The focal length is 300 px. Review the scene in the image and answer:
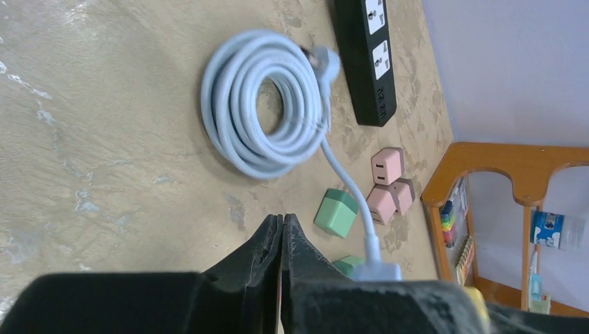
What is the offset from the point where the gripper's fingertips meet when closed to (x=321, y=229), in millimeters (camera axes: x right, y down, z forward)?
(34, 45, 203)

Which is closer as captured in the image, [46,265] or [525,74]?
[46,265]

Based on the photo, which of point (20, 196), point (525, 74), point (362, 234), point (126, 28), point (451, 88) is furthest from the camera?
point (451, 88)

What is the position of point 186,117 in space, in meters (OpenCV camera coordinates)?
(-0.084, -0.039, 0.223)

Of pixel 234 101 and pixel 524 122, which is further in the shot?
pixel 524 122

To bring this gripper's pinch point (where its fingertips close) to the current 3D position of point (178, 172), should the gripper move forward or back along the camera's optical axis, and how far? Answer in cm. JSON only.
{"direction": "forward", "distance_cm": 7.5}

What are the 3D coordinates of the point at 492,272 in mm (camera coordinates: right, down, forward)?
(560, 296, 856)

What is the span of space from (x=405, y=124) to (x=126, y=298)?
0.489m

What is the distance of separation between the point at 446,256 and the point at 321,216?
42.1 centimetres

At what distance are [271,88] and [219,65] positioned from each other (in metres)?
0.063

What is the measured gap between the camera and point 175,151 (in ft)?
0.721

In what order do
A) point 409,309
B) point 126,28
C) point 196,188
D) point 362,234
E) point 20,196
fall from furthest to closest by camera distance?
point 362,234 > point 196,188 > point 126,28 > point 20,196 > point 409,309

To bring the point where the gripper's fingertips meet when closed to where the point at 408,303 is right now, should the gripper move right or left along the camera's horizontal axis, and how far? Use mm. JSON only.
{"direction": "right", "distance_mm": 20}

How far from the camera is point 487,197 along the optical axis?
28.47 inches

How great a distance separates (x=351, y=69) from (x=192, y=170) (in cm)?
21.1

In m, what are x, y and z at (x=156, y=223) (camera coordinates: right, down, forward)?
(-0.104, 0.039, 0.216)

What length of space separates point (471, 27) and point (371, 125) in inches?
10.30

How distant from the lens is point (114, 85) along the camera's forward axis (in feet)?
0.615

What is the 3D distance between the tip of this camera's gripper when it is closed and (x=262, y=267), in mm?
67

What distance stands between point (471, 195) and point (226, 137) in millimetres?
718

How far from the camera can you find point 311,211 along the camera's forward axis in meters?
0.337

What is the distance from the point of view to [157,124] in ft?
0.684

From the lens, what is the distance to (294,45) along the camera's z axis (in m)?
0.250

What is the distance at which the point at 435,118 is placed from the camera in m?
0.562

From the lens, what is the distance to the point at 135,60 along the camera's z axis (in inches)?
7.65

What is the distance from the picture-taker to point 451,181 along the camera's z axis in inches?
21.84

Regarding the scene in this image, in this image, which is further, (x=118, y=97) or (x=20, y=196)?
(x=118, y=97)
